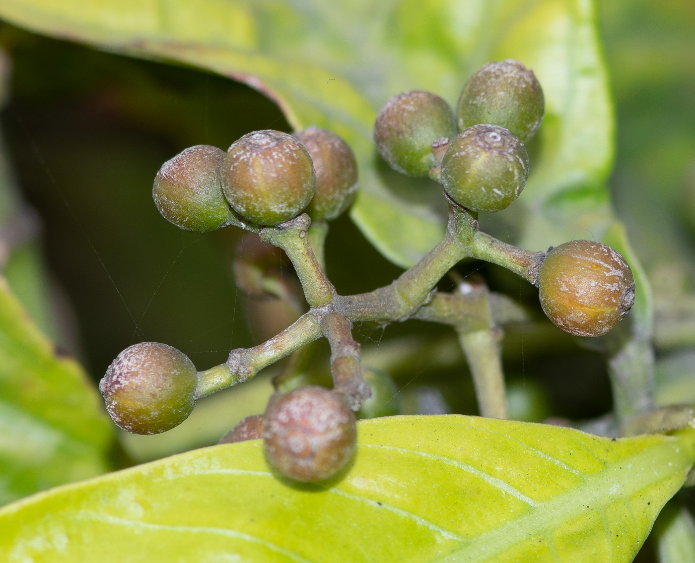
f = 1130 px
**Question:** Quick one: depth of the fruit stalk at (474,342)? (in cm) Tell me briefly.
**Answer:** Roughly 8.7 centimetres.

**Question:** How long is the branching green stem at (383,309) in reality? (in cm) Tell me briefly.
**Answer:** About 2.3 centimetres.

